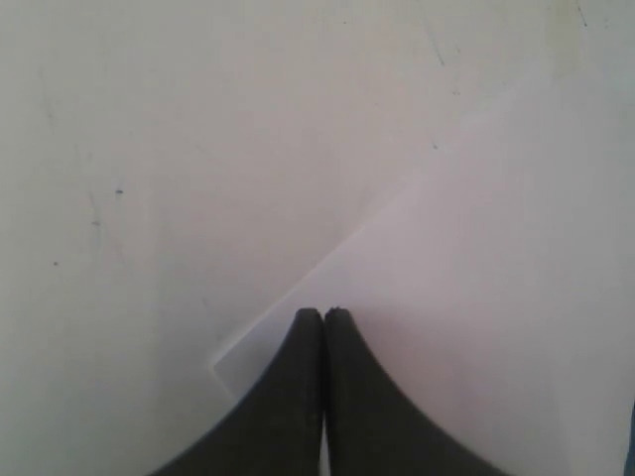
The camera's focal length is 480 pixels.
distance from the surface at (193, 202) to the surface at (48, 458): 5.5 centimeters
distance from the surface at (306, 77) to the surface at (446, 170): 5.1 centimeters
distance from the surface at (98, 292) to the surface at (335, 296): 5.4 centimeters
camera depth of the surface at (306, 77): 12.9 centimeters
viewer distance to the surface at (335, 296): 11.9 centimeters
